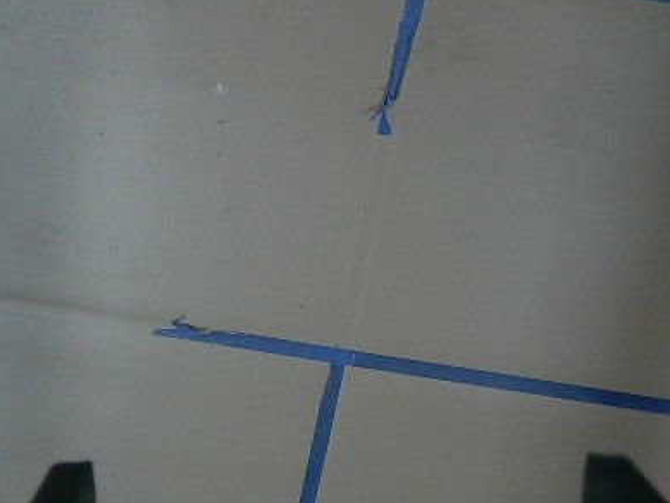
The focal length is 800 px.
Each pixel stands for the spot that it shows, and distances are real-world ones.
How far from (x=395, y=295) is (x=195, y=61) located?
0.593 feet

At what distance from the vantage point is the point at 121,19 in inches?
16.54

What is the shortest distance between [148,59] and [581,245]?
27.2cm

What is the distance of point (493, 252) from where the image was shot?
18.82 inches

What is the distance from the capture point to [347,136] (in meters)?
0.450

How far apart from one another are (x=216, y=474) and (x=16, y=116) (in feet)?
0.830

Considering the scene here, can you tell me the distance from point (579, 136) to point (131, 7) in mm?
261

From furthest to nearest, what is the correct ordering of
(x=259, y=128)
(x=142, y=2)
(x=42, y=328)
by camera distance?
(x=42, y=328) > (x=259, y=128) > (x=142, y=2)

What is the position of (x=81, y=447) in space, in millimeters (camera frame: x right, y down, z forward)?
(-159, 122, 501)

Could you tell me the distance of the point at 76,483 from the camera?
0.136 m

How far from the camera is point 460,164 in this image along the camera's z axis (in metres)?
0.460

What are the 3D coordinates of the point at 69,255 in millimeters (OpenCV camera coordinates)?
(-156, 3, 461)

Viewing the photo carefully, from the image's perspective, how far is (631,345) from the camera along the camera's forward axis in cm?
50.3

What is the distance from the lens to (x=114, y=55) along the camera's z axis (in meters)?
0.426

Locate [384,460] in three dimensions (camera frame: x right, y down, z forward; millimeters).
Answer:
(31, 131, 518)

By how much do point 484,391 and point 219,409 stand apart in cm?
16.4

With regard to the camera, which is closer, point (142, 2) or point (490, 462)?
point (142, 2)

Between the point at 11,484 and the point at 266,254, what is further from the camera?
the point at 11,484

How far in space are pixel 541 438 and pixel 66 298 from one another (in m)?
0.306

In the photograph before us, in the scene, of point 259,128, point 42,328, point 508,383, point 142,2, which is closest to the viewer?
point 142,2

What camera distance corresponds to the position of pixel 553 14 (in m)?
0.436

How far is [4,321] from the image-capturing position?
471 millimetres

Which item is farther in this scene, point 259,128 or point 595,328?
point 595,328
